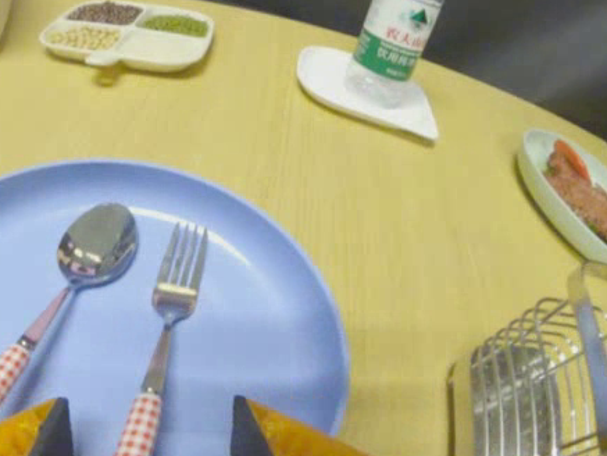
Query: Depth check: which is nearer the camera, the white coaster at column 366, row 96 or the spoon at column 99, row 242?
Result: the spoon
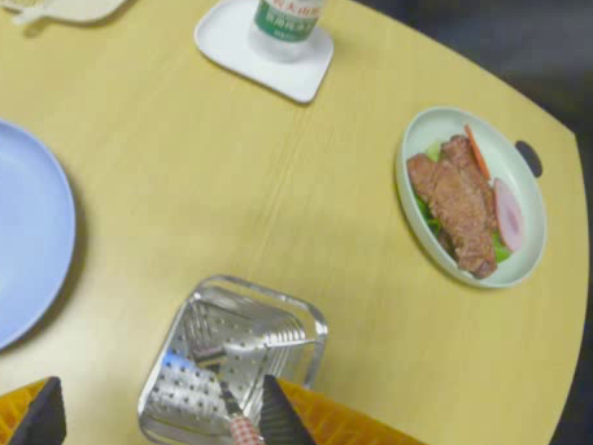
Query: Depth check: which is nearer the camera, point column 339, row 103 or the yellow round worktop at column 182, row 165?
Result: the yellow round worktop at column 182, row 165
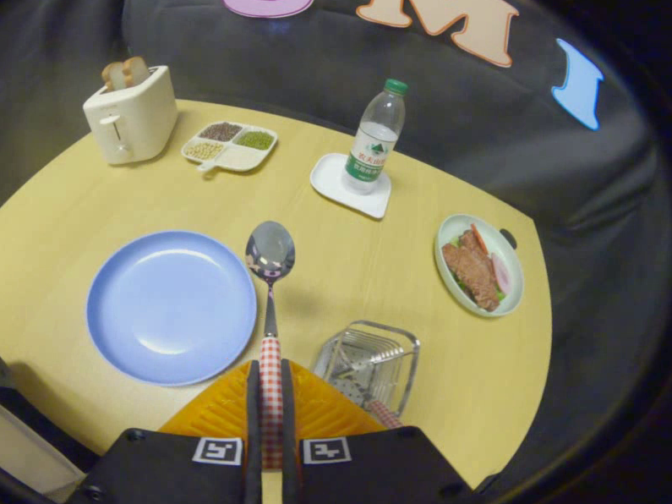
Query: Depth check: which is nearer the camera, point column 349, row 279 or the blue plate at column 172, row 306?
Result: the blue plate at column 172, row 306
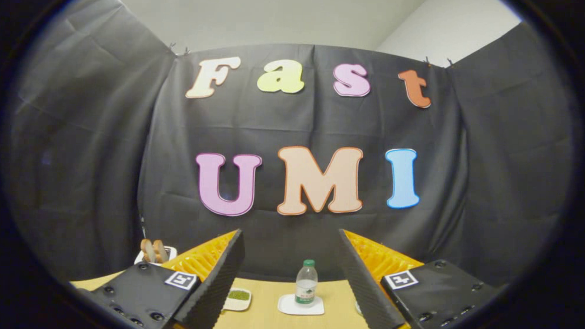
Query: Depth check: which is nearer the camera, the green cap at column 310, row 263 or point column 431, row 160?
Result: the green cap at column 310, row 263
